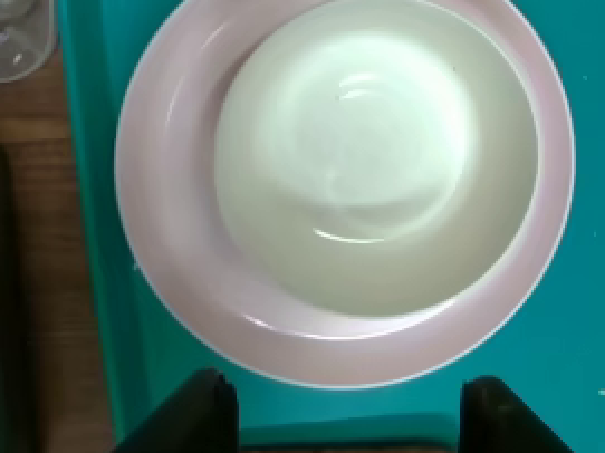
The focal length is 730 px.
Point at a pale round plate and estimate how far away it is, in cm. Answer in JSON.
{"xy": [300, 344], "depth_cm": 31.2}
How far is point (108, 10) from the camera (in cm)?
29.8
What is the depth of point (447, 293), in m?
0.282
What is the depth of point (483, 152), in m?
0.302
